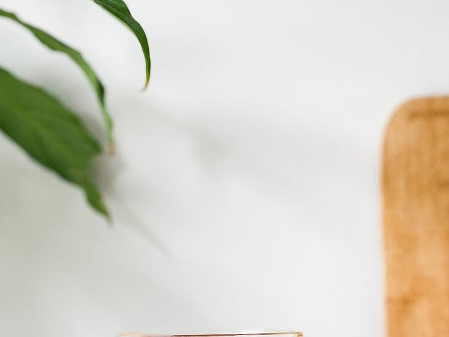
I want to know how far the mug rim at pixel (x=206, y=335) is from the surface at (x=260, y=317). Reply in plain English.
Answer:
A straight line from the mug rim at pixel (x=206, y=335) to the surface at (x=260, y=317) would be 244 millimeters long.
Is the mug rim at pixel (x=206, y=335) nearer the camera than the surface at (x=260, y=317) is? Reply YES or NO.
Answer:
YES
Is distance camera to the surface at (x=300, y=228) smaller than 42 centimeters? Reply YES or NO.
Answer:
NO
